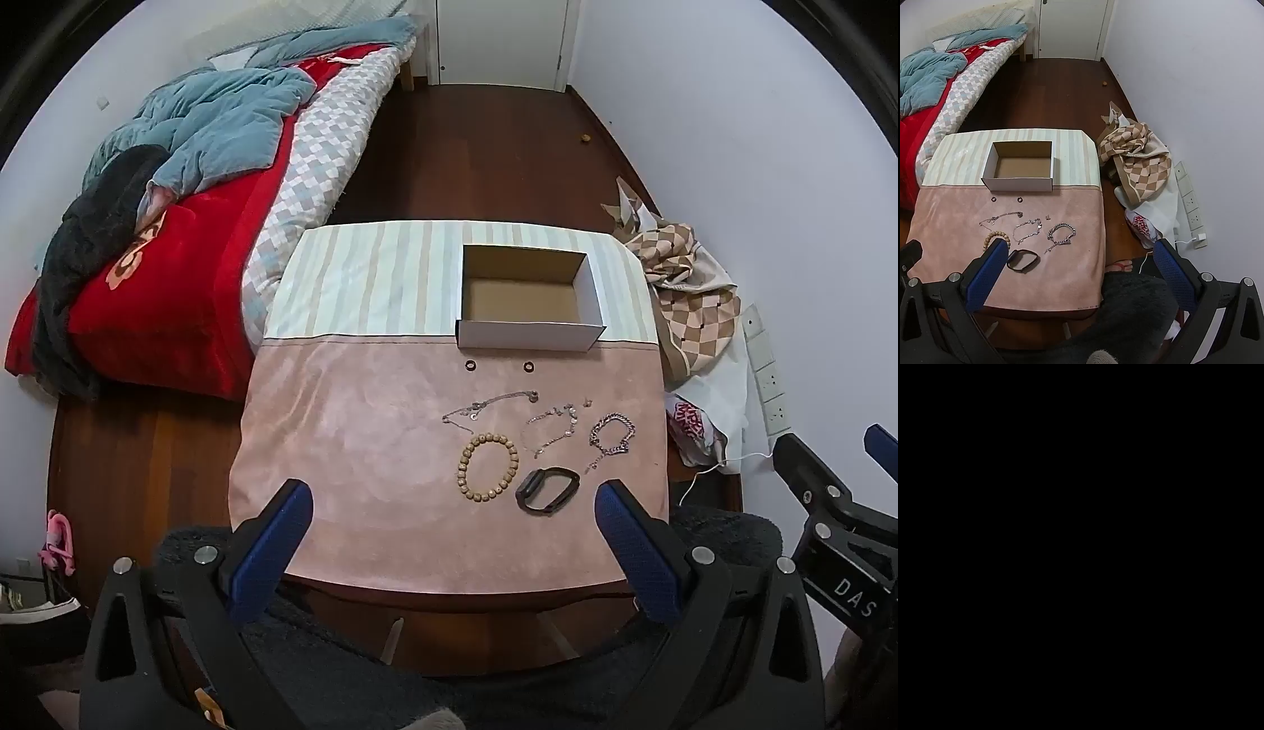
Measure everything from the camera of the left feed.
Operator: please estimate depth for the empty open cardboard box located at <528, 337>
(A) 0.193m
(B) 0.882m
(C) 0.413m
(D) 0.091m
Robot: C
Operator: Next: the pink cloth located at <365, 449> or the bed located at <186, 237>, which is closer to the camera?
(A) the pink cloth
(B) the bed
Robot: A
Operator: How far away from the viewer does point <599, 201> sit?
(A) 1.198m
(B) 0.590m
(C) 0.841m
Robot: A
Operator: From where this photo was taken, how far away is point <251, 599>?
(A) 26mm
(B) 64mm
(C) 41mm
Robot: B
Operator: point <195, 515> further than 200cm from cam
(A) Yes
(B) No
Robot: B
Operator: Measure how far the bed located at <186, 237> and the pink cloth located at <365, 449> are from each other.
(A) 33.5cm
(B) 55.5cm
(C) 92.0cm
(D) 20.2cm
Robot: B
